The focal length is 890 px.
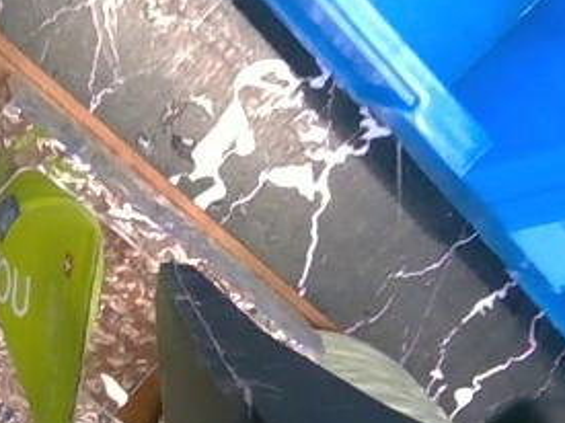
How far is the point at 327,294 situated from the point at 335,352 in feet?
0.19

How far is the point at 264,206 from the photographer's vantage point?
1.095 ft

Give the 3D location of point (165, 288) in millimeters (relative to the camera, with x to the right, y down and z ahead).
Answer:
(-17, 11, 129)

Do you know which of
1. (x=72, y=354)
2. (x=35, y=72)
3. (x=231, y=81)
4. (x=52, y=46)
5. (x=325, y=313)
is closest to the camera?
(x=72, y=354)

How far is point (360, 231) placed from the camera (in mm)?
348

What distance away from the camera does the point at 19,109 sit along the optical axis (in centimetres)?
19.6

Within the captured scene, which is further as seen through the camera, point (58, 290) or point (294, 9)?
point (294, 9)

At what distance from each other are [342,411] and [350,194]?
0.850 feet

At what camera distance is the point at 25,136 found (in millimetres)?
198

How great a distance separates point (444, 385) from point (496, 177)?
11.6 cm

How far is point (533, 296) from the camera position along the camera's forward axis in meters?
0.34

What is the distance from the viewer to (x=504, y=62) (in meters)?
0.33

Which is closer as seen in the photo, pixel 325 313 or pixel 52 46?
pixel 52 46

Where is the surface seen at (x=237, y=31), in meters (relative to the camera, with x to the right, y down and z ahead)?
(-0.016, -0.064, 0.317)

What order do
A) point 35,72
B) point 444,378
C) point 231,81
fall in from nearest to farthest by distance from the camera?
point 35,72 < point 231,81 < point 444,378

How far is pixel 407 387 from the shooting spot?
0.29 m

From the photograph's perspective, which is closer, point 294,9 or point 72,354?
point 72,354

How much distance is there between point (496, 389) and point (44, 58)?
219 millimetres

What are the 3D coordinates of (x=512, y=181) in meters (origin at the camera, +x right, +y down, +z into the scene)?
(0.066, -0.009, 0.285)

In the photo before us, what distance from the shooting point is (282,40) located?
323 mm

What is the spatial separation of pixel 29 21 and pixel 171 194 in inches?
3.02

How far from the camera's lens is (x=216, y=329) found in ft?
0.36

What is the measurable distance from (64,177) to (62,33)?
0.370 feet
